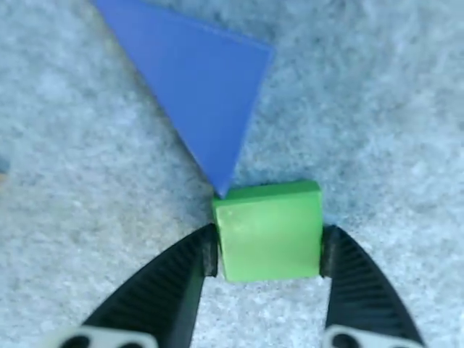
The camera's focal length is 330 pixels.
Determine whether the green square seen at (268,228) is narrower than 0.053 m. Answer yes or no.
Yes.

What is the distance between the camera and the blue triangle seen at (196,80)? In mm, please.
90 mm.

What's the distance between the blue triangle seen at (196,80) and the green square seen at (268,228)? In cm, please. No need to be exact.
5 cm.

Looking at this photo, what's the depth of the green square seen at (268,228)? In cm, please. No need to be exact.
11 cm.

